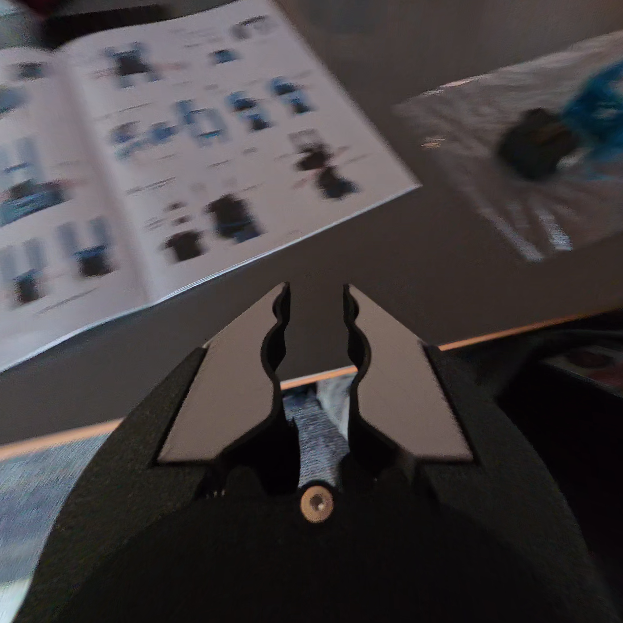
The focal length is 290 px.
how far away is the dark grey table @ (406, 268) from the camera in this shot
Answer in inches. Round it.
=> 8 inches.
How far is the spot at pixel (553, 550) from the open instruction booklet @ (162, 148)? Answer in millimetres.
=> Best guess: 306 millimetres.
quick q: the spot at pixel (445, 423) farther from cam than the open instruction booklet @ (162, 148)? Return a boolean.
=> False
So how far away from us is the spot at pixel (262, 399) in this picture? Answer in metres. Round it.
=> Its depth is about 0.08 metres.
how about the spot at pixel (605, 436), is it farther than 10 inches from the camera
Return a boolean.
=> False
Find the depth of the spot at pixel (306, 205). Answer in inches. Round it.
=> About 9 inches from the camera.
